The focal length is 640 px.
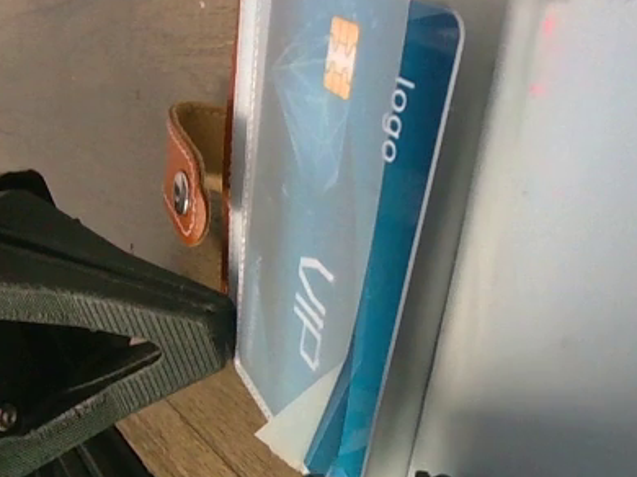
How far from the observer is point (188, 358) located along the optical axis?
14.9cm

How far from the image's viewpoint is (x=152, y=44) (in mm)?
204

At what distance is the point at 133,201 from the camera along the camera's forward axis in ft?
0.775

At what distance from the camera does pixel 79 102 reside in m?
0.282

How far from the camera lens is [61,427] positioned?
161 mm

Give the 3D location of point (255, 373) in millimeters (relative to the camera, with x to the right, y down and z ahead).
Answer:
(-14, 30, 141)

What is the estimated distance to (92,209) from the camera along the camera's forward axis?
0.926ft

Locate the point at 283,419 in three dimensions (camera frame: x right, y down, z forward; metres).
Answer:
(-0.007, 0.036, 0.125)

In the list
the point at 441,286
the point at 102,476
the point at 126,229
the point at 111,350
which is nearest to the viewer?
the point at 441,286

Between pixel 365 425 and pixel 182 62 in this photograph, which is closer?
pixel 365 425

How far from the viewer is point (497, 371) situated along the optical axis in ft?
0.249

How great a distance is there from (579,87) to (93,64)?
9.10 inches

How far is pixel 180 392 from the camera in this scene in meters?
0.216

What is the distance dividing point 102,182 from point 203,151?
0.137m

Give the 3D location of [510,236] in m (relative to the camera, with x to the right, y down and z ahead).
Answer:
(0.022, 0.000, 0.072)

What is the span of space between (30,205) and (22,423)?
5.7 centimetres

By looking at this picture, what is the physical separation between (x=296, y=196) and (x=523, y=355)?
55mm

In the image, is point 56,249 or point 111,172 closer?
point 56,249

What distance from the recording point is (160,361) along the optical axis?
0.151 m

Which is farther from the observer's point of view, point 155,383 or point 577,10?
point 155,383

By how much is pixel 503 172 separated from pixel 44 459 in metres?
0.147

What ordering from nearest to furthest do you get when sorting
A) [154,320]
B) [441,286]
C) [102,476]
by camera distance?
[441,286] → [154,320] → [102,476]

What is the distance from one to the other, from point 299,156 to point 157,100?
4.20 inches
